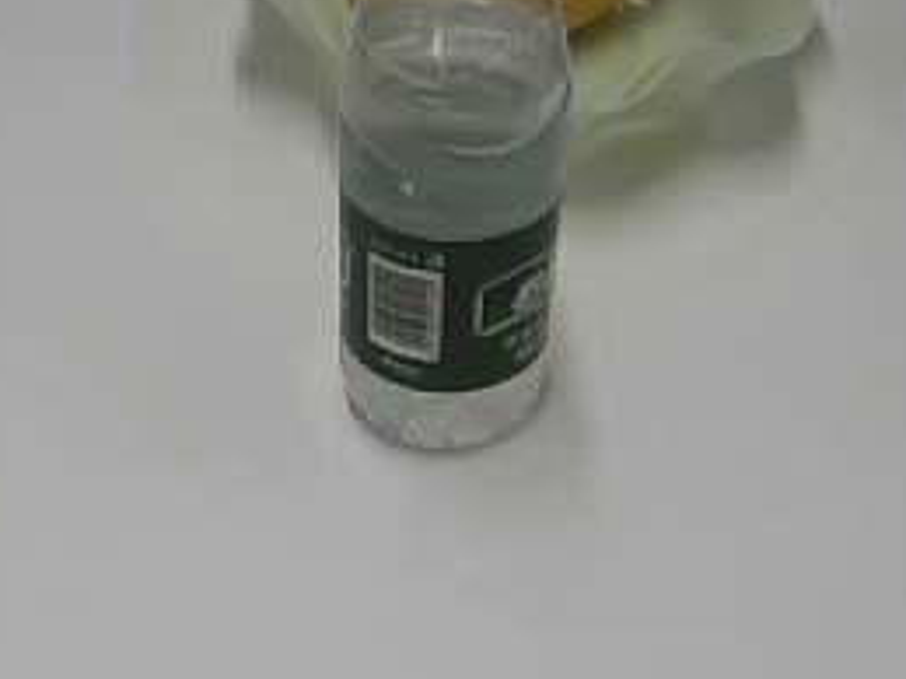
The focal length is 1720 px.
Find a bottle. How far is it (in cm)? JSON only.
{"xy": [459, 61], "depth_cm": 38.8}
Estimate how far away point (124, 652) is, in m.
0.42
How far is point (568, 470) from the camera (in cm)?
46.6
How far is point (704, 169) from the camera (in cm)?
56.4
